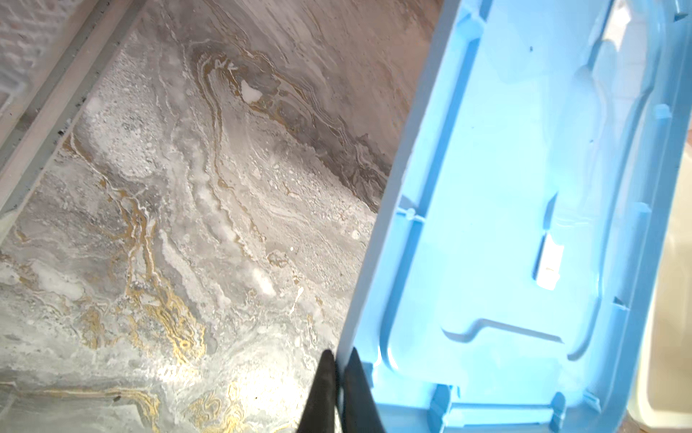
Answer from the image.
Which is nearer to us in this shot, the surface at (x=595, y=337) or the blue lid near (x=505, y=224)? the blue lid near (x=505, y=224)
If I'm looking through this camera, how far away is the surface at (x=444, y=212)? roughly 10.7 cm
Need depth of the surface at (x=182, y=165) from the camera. roughly 22.3 cm
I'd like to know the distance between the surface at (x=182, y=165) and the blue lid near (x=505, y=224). roughly 25.5 cm
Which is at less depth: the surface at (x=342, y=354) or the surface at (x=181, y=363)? the surface at (x=342, y=354)
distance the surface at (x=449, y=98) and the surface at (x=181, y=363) roughly 28.3 cm
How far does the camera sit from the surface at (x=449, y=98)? roughly 10.4 cm
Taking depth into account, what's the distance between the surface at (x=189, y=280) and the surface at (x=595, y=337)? roughly 32.1 cm
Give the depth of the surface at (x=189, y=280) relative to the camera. roughly 22.5 cm
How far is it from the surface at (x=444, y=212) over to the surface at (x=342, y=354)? roughly 6.9 cm
